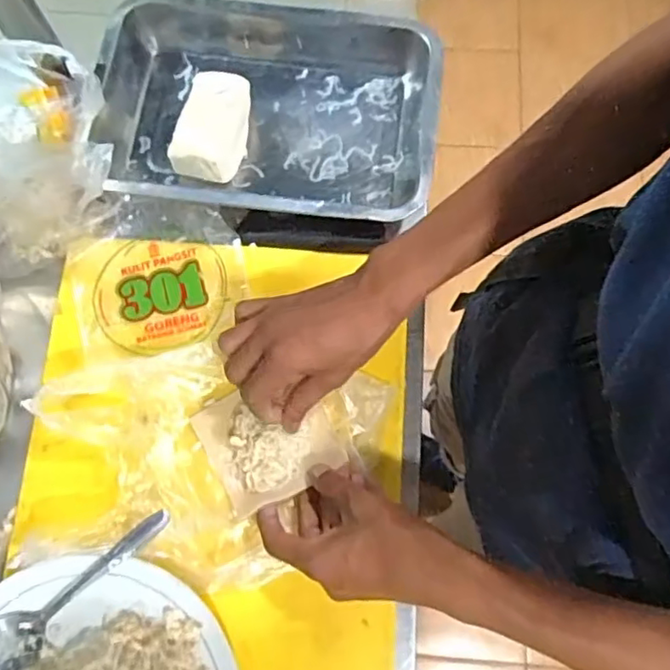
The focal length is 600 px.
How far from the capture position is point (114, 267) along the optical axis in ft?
1.71

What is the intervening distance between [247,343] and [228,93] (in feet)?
0.81

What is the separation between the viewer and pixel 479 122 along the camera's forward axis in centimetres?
153.9

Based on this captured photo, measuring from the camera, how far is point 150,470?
458 mm

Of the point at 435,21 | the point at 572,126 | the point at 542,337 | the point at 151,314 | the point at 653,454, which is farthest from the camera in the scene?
the point at 435,21

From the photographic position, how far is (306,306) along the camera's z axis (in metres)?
0.42

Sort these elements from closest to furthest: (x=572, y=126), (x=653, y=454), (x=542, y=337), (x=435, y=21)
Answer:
(x=653, y=454) → (x=572, y=126) → (x=542, y=337) → (x=435, y=21)

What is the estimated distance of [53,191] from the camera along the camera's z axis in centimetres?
47.6

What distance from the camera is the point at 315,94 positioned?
579mm

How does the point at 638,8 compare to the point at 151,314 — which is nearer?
the point at 151,314

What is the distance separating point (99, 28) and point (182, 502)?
1.60m

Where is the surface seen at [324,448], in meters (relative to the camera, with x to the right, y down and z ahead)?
(-0.008, 0.089, 0.471)

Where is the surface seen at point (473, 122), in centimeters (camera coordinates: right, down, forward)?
(35.3, -54.3, 154.1)

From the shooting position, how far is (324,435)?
47.5cm

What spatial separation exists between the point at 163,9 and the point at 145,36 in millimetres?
30

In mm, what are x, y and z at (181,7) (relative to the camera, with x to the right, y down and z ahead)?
(-144, -308, 566)

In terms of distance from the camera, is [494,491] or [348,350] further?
[494,491]

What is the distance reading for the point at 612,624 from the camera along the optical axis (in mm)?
323

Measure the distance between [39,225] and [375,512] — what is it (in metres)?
0.36

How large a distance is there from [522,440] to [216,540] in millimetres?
238

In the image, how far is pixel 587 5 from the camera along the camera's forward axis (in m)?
1.65

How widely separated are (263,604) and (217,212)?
12.46 inches

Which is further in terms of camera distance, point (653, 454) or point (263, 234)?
point (263, 234)
